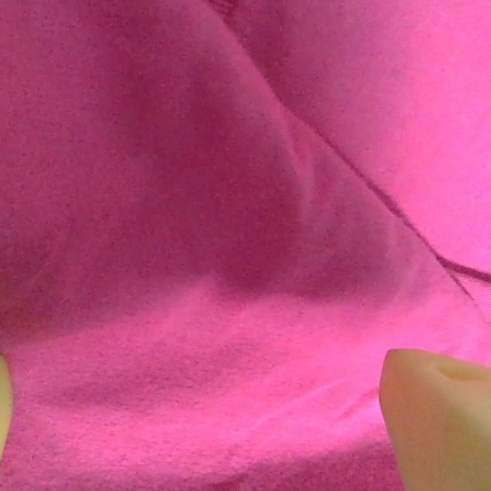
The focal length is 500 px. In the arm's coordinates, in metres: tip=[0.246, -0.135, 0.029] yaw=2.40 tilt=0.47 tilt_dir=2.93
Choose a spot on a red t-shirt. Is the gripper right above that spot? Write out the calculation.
Red t-shirt: pixel (157, 141)
Spot straight below the gripper: (166, 336)
Gap right in the picture ≈ -0.001 m
Gap up in the picture ≈ 0.043 m
Picture right, in the arm's axes = (cos(yaw), sin(yaw)) = (cos(2.40), sin(2.40)) = (-0.737, 0.675)
Picture up, in the arm's axes = (-sin(yaw), cos(yaw)) = (-0.675, -0.737)
Move = gap right × picture right + gap up × picture up = -0.001 × (-0.737, 0.675) + 0.043 × (-0.675, -0.737) = (-0.028, -0.032) m
Goal = tip + move = (0.246, -0.135) + (-0.028, -0.032) = (0.218, -0.167) m
Length of the move = √((-0.028)² + (-0.032)²) = 0.043 m
Lined up (within 0.02 m)? 0.043 ≥ 0.02, so no
